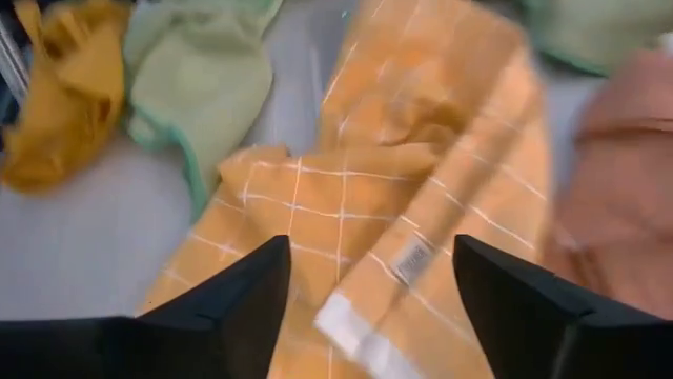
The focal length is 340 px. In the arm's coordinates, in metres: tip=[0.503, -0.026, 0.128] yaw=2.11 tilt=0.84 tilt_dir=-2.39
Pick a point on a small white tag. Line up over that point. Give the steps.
Small white tag: at (414, 258)
Going straight down, the gripper lands at: (397, 301)
Offset right in the picture ~ 0.013 m
Offset up in the picture ~ 0.026 m
Picture right, in the arm's axes = (cos(yaw), sin(yaw)) = (cos(2.11), sin(2.11)) = (-0.513, 0.858)
Picture up, in the arm's axes = (-sin(yaw), cos(yaw)) = (-0.858, -0.513)
Move = offset right * picture right + offset up * picture up = 0.013 * (-0.513, 0.858) + 0.026 * (-0.858, -0.513) = (-0.029, -0.002) m
Goal = tip + move = (0.503, -0.026) + (-0.029, -0.002) = (0.474, -0.028) m
Distance to move = sqrt((-0.029)**2 + (-0.002)**2) = 0.029 m
Lined up before the move (within 0.02 m)? 0.029 >= 0.02, so no
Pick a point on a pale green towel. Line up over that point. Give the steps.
Pale green towel: at (200, 77)
Going straight down, the gripper lands at: (397, 301)
Offset right in the picture ~ -0.167 m
Offset up in the picture ~ 0.202 m
Picture right, in the arm's axes = (cos(yaw), sin(yaw)) = (cos(2.11), sin(2.11)) = (-0.513, 0.858)
Picture up, in the arm's axes = (-sin(yaw), cos(yaw)) = (-0.858, -0.513)
Move = offset right * picture right + offset up * picture up = -0.167 * (-0.513, 0.858) + 0.202 * (-0.858, -0.513) = (-0.088, -0.247) m
Goal = tip + move = (0.503, -0.026) + (-0.088, -0.247) = (0.415, -0.273) m
Distance to move = sqrt((-0.088)**2 + (-0.247)**2) = 0.262 m
Lined up before the move (within 0.02 m)? 0.262 >= 0.02, so no
